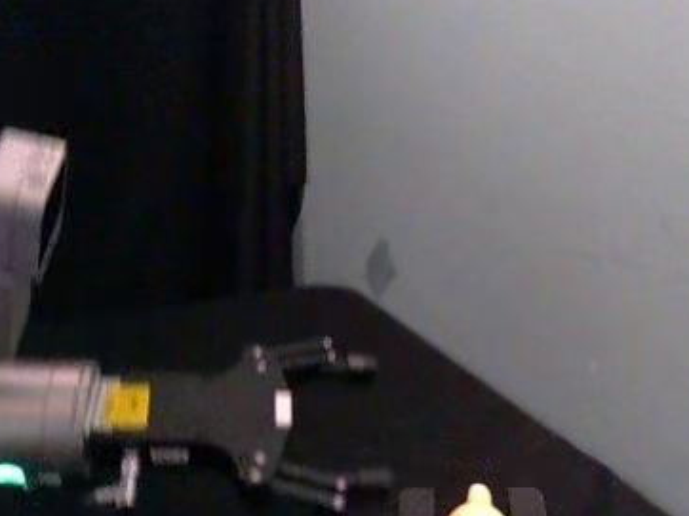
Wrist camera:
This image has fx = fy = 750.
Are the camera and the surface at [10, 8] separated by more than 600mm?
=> Yep
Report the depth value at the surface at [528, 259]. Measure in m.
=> That's 0.635m.
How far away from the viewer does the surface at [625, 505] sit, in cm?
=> That's 52.5cm.
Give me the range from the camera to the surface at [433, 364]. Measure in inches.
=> It's about 29.1in away.
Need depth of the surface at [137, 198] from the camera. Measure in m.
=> Its depth is about 1.003m.
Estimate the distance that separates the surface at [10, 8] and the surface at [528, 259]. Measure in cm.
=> Somewhere around 64.9cm.
